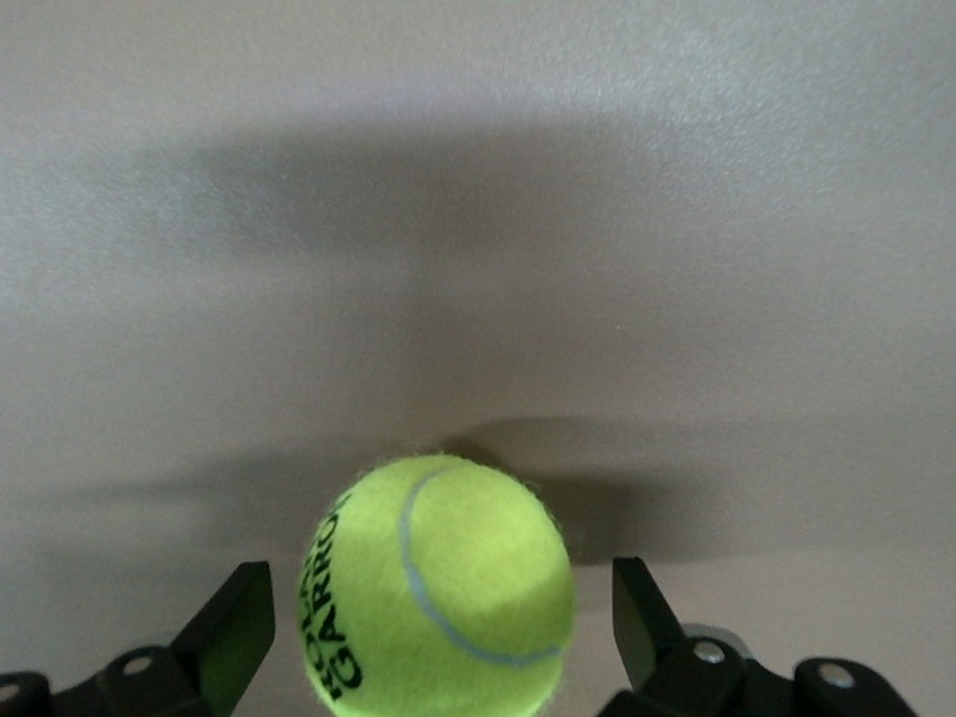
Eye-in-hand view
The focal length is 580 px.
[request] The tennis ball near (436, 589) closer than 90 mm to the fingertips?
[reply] Yes.
